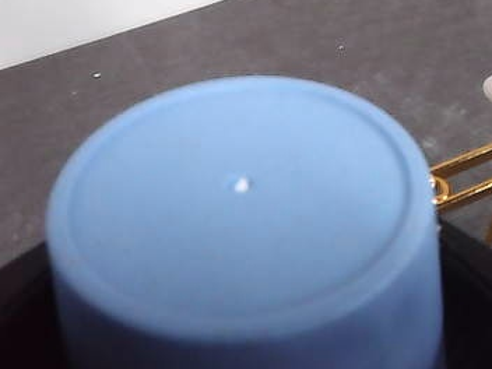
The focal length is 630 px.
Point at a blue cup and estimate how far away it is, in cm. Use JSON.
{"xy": [243, 249], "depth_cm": 8.4}
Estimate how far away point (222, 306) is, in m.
0.077
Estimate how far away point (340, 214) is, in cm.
8.7
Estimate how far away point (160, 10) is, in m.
0.633
